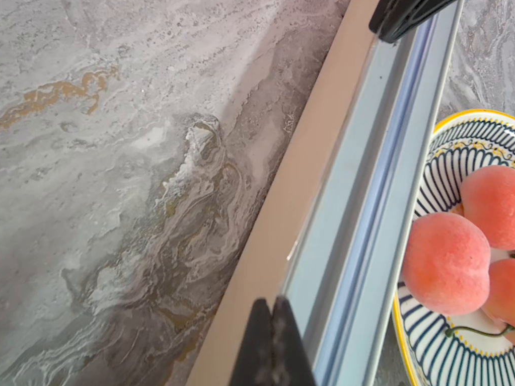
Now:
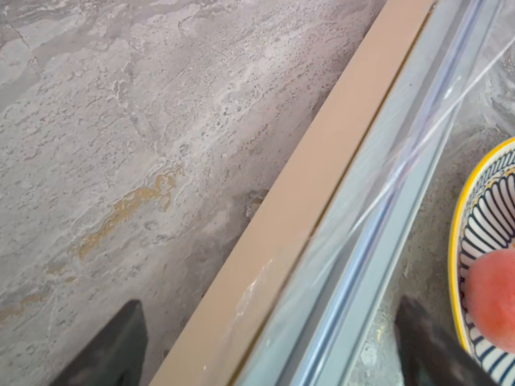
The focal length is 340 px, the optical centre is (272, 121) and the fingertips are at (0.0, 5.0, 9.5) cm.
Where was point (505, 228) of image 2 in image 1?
[444, 199]
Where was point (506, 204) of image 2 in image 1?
[448, 176]
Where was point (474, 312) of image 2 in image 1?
[407, 269]
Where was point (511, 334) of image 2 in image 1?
[440, 290]
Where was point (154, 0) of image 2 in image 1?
out of view
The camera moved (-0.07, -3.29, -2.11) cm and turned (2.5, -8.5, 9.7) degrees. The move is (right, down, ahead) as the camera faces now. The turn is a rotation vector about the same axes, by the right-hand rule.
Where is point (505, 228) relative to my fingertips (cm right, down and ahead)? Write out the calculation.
Match in image 1: (444, 199)
Lens distortion: small
Without the rotation = (444, 199) rotated by (-2.5, 8.5, -9.7) degrees = (529, 185)
Parallax in y = 185 − 228 = -43 px
Pixels from centre = 185 − 121 = 64 px
Depth = (focal length × move down − pixels from centre × move ahead) / parallax = (340 × (-3.29) − 64 × (-2.11)) / (-43) = (-1118.6 − (-135.04)) / (-43) = -983.56 / (-43) = 22.9 cm
Right of the camera ≈ 15.8 cm
Down from the camera ≈ 6.8 cm
Offset = (right, down, depth) − fingertips = (15.8, 6.8, 22.9) − (0.0, 5.0, 9.5) = (15.8, 1.8, 13.4) cm
Between the fingers? no
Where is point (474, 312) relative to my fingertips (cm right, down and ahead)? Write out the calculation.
Match in image 1: (407, 269)
Lens distortion: small
Without the rotation = (407, 269) rotated by (-2.5, 8.5, -9.7) degrees = (500, 268)
Parallax in y = 268 − 312 = -44 px
Pixels from centre = 268 − 121 = 147 px
Depth = (focal length × move down − pixels from centre × move ahead) / parallax = (340 × (-3.29) − 147 × (-2.11)) / (-44) = (-1118.6 − (-310.17)) / (-44) = -808.43 / (-44) = 18.4 cm
Right of the camera ≈ 11.0 cm
Down from the camera ≈ 9.7 cm
Offset = (right, down, depth) − fingertips = (11.0, 9.7, 18.4) − (0.0, 5.0, 9.5) = (11.0, 4.7, 8.9) cm
Between the fingers? no
